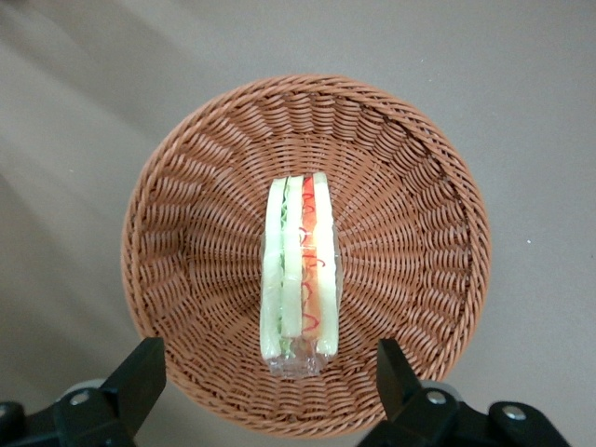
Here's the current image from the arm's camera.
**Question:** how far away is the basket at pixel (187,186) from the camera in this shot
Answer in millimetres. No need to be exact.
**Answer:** 311

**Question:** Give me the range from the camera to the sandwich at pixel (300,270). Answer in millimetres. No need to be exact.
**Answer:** 241

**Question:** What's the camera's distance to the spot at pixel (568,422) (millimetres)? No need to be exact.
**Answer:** 352

